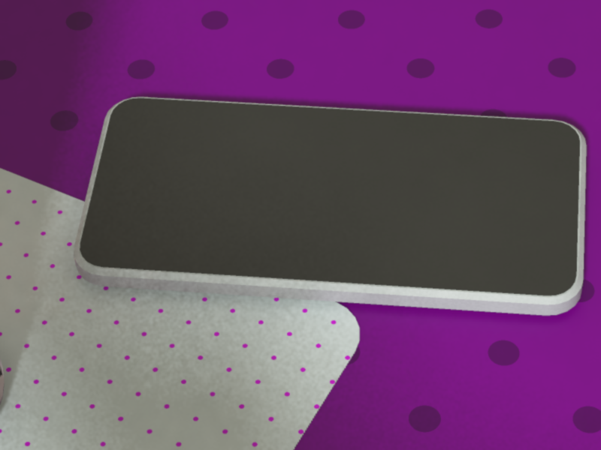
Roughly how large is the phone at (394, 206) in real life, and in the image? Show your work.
True span ≈ 14.7 cm
Opposite edges: (89, 187), (583, 219)
Span in the image = √((583 − 89)² + (219 − 187)²) = 495 px
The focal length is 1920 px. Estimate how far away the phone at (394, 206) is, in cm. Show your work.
Depth = focal length × true span ÷ span in the image = 1920 × 14.7 ÷ 495 = 57.0 cm
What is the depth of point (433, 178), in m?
0.573
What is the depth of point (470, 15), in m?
0.630
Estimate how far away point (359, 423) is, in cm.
52.9
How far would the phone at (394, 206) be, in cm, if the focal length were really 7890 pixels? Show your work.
Depth = focal length × true span ÷ span in the image = 7890 × 14.7 ÷ 495 = 234.3 cm
